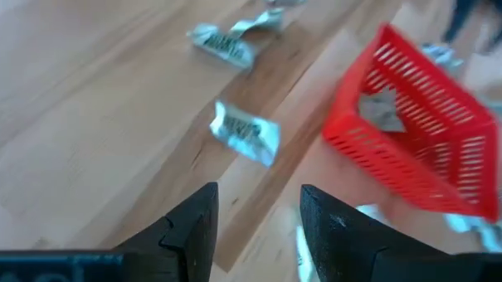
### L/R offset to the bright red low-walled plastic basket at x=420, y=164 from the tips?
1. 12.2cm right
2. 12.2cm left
1

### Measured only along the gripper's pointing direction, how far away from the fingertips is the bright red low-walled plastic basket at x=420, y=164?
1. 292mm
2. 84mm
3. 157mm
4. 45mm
2

